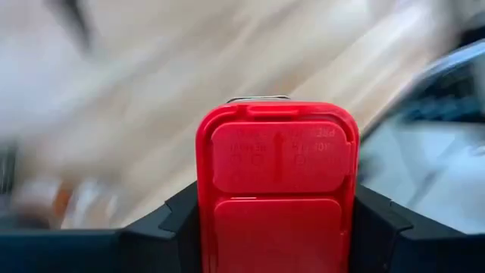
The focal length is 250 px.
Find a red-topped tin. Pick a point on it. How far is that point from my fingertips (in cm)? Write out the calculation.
Where the fingertips would meet: at (266, 181), depth ≈ 11.0 cm
Red-topped tin: at (276, 186), depth ≈ 7.2 cm
Ahead = object depth - fingertip depth = 7.2 - 11.0 = -3.8 cm
Right of the fingertips ≈ 0.0 cm
Down from the fingertips ≈ -0.5 cm
Total distance = √(ahead² + right² + down²) = √((-3.8)² + 0.0² + (-0.5)²) = 3.8 cm
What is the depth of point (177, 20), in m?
0.263
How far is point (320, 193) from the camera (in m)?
0.072
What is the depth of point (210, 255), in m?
0.075
